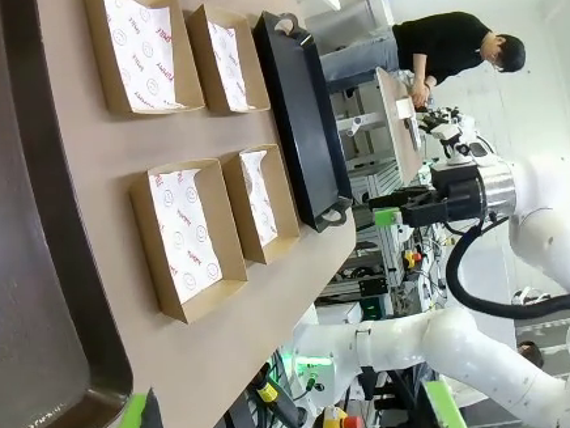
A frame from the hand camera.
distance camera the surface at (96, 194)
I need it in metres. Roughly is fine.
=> Close to 0.38 metres.
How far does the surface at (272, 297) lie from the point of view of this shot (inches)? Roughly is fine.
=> The surface at (272, 297) sits about 25 inches away.
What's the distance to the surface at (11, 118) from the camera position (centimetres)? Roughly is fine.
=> It's roughly 30 centimetres from the lens.
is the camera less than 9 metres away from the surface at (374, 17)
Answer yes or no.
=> yes
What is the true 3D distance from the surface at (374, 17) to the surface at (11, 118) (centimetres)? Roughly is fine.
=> It's about 383 centimetres.
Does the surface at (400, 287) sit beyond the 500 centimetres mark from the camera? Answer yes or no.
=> no
